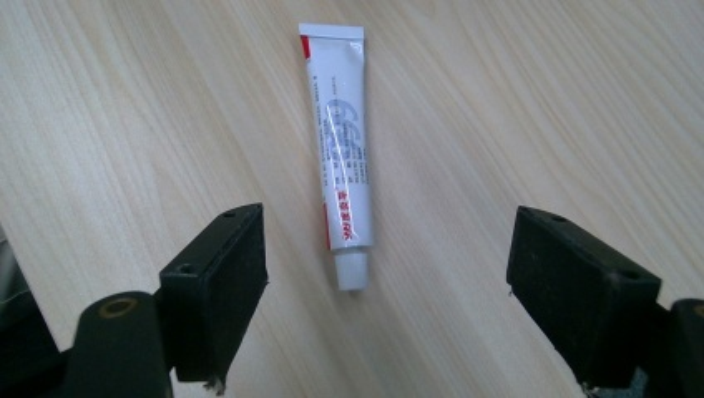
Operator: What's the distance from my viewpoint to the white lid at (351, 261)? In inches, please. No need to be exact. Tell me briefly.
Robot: The distance between the lens and the white lid at (351, 261) is 6 inches.
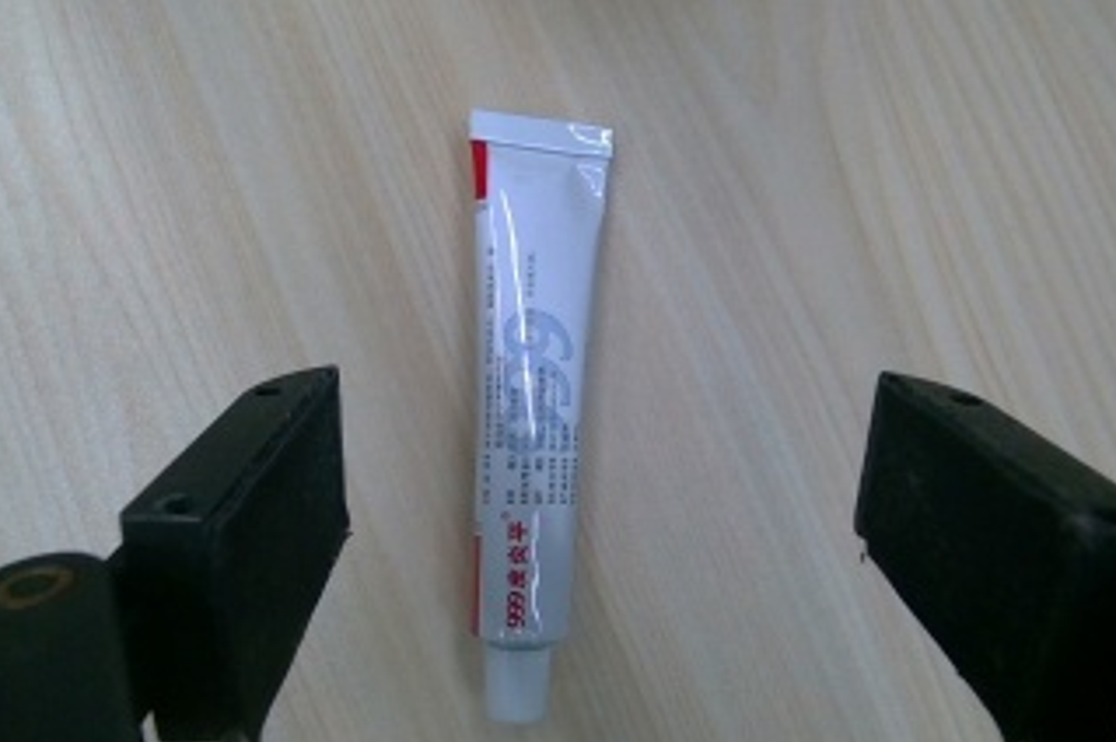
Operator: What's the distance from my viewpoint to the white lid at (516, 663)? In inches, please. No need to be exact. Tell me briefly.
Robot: The distance between the lens and the white lid at (516, 663) is 6 inches.
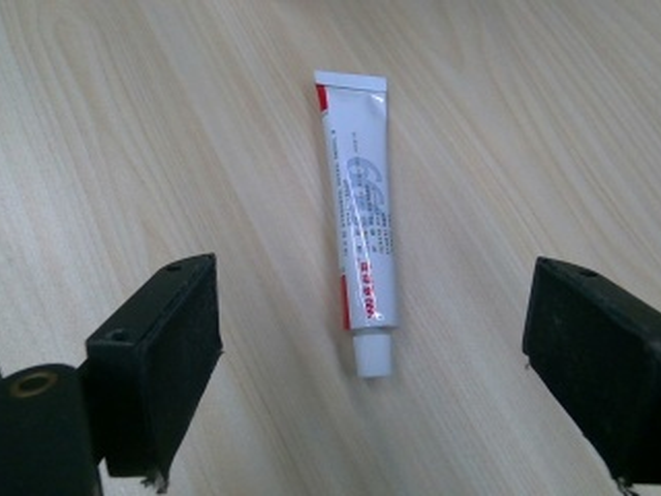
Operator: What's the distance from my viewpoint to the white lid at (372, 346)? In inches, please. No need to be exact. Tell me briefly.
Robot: The distance between the lens and the white lid at (372, 346) is 7 inches.
